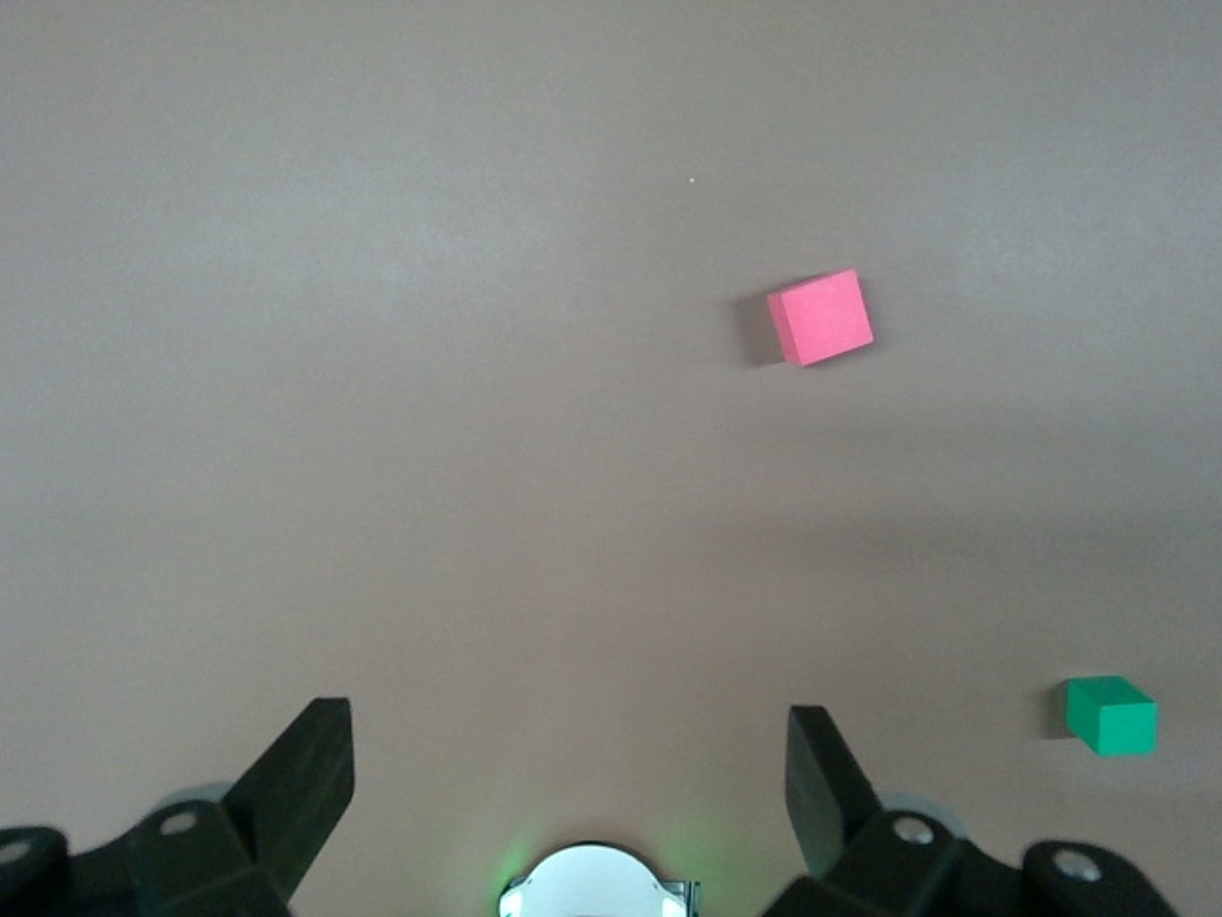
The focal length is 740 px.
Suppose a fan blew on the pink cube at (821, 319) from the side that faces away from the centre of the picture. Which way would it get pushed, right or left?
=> Left
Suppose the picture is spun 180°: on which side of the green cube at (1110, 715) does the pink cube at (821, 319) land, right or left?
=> Right
